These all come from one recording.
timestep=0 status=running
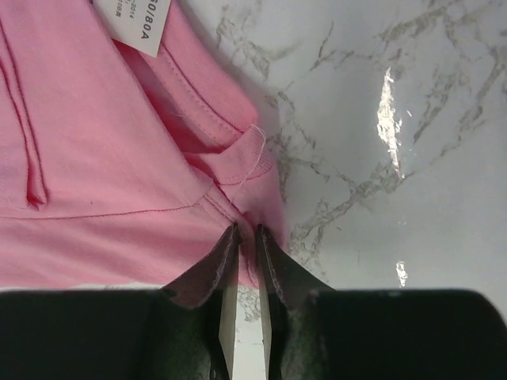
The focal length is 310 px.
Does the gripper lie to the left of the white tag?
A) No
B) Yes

A)

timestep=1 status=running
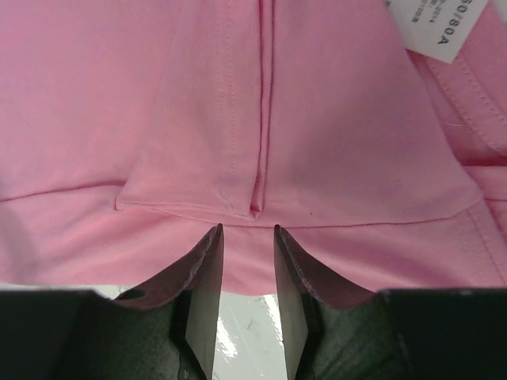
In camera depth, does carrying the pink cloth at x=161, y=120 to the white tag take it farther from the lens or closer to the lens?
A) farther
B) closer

B)

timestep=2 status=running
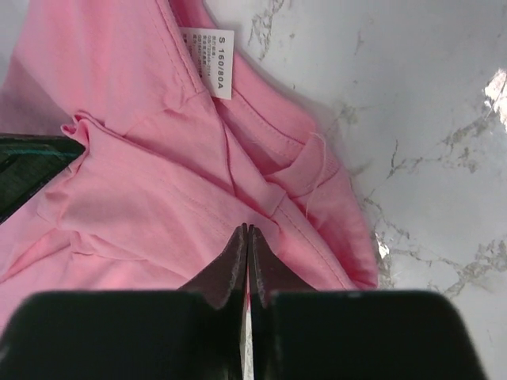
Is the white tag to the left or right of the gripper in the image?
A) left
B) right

A)

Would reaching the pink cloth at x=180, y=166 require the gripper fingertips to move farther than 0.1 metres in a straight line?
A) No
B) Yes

A)

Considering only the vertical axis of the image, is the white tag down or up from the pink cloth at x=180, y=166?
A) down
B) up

B)

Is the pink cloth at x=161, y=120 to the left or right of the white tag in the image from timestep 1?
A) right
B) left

B)

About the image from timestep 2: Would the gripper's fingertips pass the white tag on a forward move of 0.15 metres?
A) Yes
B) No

A)

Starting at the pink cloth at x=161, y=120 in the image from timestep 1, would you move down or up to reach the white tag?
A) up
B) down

A)

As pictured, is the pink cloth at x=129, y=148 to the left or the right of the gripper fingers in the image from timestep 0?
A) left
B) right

A)

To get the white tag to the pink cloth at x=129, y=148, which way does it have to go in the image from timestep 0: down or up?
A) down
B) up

A)

